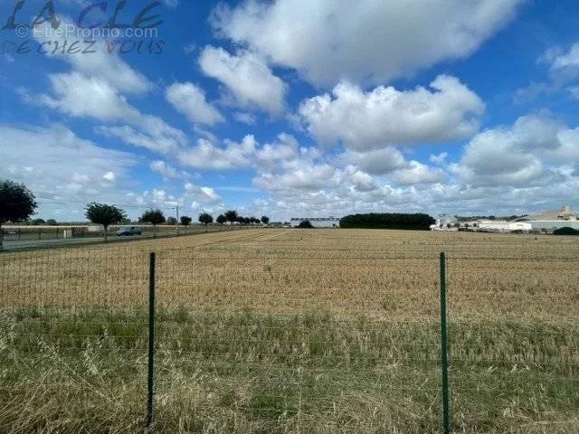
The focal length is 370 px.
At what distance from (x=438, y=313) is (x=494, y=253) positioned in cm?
2784

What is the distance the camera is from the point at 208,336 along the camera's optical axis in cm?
759

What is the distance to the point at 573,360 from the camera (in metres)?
6.66

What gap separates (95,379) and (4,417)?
41.7 inches

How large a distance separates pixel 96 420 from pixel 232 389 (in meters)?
1.64

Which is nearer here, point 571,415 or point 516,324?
point 571,415

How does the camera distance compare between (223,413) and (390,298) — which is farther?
(390,298)

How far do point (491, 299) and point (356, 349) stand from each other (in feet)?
26.2

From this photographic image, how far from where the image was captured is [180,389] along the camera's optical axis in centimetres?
466

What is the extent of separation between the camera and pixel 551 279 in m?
17.2

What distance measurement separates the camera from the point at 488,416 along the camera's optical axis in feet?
14.9

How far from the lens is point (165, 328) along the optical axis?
26.6 ft

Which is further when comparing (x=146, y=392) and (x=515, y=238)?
(x=515, y=238)

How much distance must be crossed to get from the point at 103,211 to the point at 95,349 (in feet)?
219

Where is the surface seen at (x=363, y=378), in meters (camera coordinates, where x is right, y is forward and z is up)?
(1.12, 5.67, -2.46)

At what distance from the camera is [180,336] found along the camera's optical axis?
24.4ft

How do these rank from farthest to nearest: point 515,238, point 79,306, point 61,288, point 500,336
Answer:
point 515,238 → point 61,288 → point 79,306 → point 500,336

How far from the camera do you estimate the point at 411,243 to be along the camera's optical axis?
51938 mm

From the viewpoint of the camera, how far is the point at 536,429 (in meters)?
4.14

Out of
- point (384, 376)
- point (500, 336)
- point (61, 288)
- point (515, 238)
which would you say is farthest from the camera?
point (515, 238)

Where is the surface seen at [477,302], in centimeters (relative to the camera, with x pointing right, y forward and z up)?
(620, 1229, -282)

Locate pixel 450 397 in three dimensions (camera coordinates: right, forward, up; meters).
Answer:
(2.12, 4.90, -2.38)

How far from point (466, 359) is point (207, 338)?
4858mm
